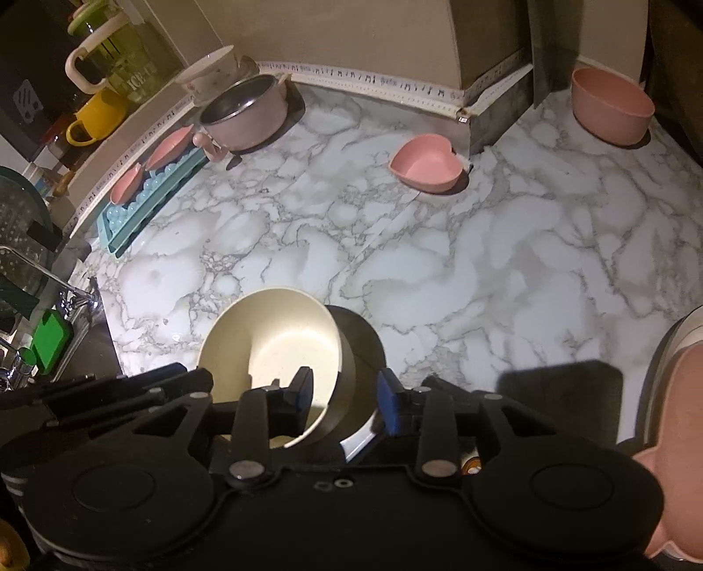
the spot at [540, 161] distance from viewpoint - 28.0 centimetres
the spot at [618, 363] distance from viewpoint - 18.4 centimetres
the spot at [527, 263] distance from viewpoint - 24.3 centimetres
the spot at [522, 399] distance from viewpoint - 20.2 centimetres
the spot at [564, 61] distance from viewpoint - 28.6 centimetres
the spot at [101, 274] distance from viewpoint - 44.3 centimetres
